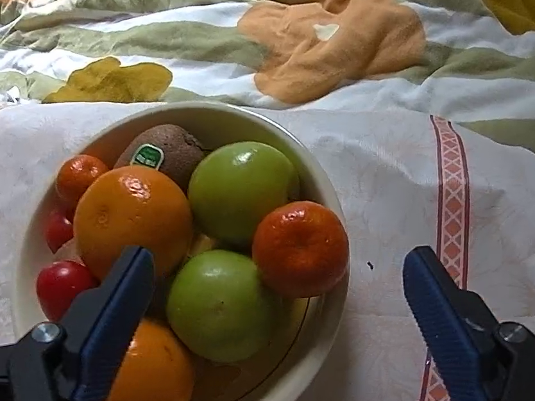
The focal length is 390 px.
**Question:** Shifting my gaze from the small mandarin at (301, 250) to the tomatoes at (65, 288) in this shot, do my eyes move right or left?
**Answer:** Left

**Question:** In image coordinates where x increases rightward, what sign, positive or negative, does the horizontal displacement from the tomatoes at (65, 288) to the small mandarin at (301, 250) have?
**Answer:** Positive

